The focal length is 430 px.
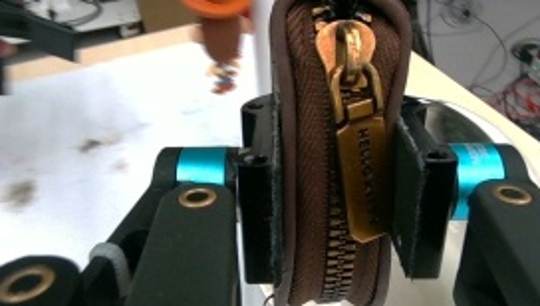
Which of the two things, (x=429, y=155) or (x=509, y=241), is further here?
(x=429, y=155)

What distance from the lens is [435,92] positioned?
41.0 cm

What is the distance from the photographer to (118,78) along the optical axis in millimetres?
451

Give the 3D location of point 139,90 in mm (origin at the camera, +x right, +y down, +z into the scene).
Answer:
(-126, -61, 431)

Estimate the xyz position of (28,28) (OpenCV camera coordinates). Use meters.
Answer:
(-0.169, -0.088, 0.313)

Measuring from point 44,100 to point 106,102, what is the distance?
2.45 inches

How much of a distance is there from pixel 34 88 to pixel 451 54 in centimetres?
169.5

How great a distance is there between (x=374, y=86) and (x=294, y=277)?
0.164ft

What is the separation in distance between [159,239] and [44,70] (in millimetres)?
475

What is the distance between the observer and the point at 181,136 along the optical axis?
373 millimetres

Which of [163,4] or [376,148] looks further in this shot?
[163,4]

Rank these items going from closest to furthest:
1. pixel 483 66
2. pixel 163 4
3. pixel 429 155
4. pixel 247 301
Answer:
pixel 429 155 < pixel 247 301 < pixel 483 66 < pixel 163 4

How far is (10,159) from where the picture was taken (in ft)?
1.20

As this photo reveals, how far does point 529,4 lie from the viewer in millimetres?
2065

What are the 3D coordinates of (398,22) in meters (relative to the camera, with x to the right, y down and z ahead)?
(0.029, -0.029, 0.096)

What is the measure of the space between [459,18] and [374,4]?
7.144 feet

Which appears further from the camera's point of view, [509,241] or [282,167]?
[282,167]

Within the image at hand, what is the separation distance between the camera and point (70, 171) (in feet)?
1.14

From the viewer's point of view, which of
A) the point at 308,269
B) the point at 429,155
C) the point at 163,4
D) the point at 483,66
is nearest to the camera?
the point at 429,155

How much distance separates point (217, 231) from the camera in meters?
0.07

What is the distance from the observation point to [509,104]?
147.2cm

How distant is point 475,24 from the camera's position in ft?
6.40
